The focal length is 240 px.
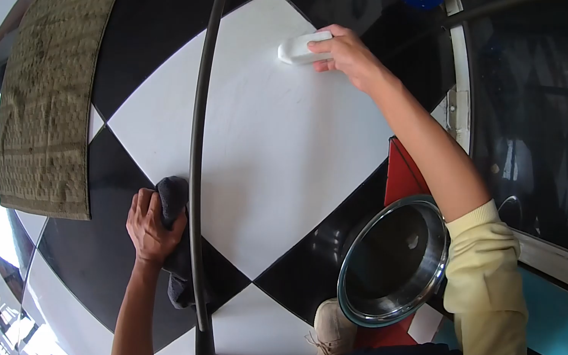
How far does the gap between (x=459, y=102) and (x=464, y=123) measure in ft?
0.186

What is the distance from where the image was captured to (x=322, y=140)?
0.403 metres

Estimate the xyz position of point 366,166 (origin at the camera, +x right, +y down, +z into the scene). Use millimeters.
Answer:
(155, -22, 425)

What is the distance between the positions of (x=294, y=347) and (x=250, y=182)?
0.389 metres

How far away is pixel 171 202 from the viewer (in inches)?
12.69

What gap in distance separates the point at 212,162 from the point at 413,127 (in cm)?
30.1

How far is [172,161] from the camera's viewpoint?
14.04 inches

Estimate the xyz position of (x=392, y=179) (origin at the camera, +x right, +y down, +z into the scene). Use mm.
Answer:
(213, 3, 427)

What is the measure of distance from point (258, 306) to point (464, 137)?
59.4 centimetres

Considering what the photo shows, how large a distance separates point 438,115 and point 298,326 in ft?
1.859

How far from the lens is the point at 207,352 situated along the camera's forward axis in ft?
0.886

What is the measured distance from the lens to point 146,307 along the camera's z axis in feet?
0.876

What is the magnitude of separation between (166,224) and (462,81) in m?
0.696

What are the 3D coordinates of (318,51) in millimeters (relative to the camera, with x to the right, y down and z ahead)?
(50, -186, 307)

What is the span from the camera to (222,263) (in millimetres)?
397

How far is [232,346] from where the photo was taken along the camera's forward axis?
16.50 inches

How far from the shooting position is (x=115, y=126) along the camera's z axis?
0.333m

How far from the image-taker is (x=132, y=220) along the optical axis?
30.9 cm
